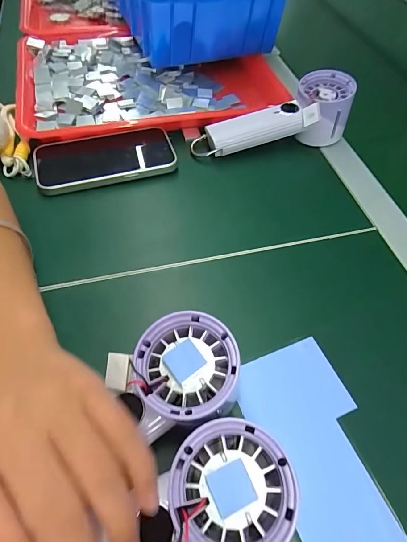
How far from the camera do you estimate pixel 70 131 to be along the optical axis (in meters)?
0.371

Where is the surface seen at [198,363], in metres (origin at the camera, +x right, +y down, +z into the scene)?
(-0.003, 0.056, 0.203)

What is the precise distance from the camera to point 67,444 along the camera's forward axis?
0.482ft

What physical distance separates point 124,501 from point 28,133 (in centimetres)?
36.3

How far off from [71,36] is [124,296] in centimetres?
41.0

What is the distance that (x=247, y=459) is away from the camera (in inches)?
6.93

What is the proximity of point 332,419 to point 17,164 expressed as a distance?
381mm

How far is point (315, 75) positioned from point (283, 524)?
0.435 meters

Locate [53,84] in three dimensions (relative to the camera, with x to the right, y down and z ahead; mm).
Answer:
(-196, -243, 440)

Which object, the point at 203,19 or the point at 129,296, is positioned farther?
the point at 203,19

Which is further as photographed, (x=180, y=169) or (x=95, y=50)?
(x=95, y=50)

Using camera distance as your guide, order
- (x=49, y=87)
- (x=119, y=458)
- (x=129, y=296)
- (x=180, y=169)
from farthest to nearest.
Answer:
(x=49, y=87), (x=180, y=169), (x=129, y=296), (x=119, y=458)

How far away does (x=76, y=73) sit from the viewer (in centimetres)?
44.9

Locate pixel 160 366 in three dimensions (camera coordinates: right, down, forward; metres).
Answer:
(-0.026, 0.058, 0.205)

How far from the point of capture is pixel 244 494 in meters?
0.164

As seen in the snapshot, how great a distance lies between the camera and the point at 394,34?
0.950m

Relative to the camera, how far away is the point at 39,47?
0.465 metres

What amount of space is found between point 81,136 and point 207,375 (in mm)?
312

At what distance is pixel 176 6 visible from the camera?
383mm

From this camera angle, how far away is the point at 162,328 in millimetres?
215

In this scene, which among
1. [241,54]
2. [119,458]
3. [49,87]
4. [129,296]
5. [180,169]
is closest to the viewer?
[119,458]

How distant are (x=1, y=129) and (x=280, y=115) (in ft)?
0.994

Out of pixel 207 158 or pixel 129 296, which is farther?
pixel 207 158
